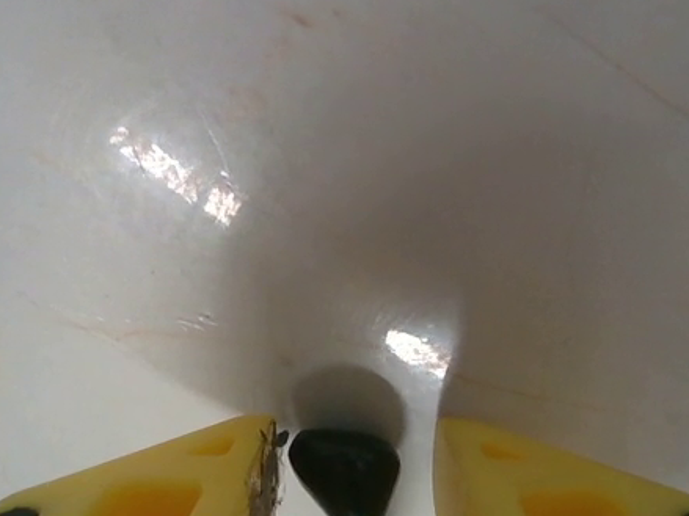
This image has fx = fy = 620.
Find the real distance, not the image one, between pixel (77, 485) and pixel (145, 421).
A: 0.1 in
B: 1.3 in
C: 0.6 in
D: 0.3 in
B
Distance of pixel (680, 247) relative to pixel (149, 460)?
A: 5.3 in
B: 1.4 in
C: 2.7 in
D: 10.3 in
C
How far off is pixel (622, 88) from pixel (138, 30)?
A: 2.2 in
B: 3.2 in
A
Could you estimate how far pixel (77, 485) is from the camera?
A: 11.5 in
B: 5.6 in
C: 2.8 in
C
